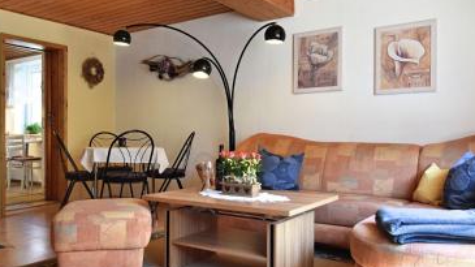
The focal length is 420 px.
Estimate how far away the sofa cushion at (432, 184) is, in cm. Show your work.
Opposite edges: (435, 162), (425, 204)
Actual size ≈ 32.2 cm
Size in the image = √((435 − 425)² + (204 − 162)²) = 43 px
Depth = focal length × actual size / size in the image = 420 × 32.2 / 43 = 314.5 cm
